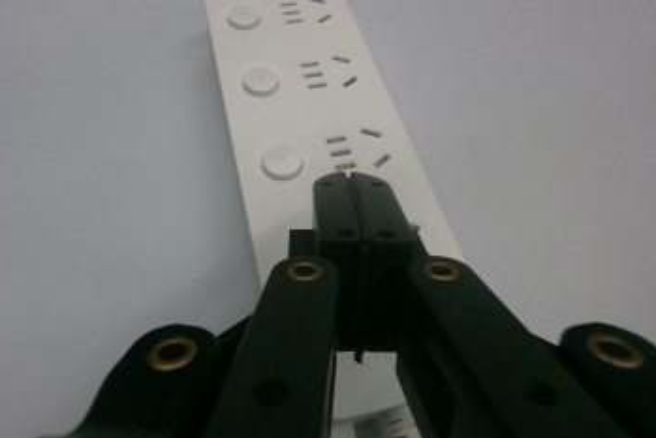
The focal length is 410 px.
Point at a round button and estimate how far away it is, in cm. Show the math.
Pixel: (282, 162)
Edges: (262, 163), (301, 163)
Size in the image = 301 − 262 = 39 px
Actual size ≈ 1.5 cm
Distance from the camera = focal length × actual size / size in the image = 410 × 1.5 / 39 = 15.8 cm
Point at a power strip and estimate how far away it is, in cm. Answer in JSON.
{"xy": [314, 125], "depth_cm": 16.4}
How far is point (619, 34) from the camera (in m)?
0.246
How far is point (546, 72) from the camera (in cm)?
22.8
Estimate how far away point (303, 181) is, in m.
0.152
